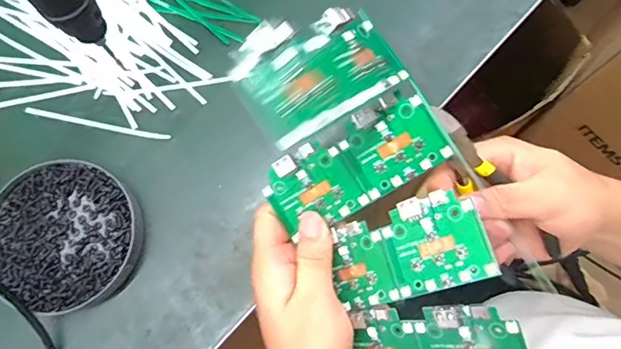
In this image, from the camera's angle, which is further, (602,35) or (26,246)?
(602,35)

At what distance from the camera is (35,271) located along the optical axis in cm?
33.7

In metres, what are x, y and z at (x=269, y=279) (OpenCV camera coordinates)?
(-0.025, 0.064, 0.282)

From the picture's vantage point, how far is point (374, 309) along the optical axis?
0.924ft

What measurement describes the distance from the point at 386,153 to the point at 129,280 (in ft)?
0.69

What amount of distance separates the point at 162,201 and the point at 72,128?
10.1 cm

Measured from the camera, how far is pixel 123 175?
37.0cm

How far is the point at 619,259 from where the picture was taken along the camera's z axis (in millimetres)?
354

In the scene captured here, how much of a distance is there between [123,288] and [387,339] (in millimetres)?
194

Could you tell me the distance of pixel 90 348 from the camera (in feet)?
1.09

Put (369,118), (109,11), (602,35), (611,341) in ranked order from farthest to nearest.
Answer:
(602,35) > (109,11) > (611,341) > (369,118)

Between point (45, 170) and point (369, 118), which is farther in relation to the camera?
point (45, 170)

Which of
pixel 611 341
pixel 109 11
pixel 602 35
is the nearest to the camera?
pixel 611 341

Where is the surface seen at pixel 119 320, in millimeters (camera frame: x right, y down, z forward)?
(-138, 106, 332)

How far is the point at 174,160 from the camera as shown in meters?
0.37

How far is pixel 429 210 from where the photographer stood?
10.67 inches

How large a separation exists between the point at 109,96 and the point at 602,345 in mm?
427

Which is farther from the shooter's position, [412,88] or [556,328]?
[556,328]

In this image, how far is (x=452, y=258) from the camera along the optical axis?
10.32 inches

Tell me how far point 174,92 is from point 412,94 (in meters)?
0.21

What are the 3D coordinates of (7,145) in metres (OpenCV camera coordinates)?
(-0.251, -0.024, 0.381)

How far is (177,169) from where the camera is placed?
1.222 feet
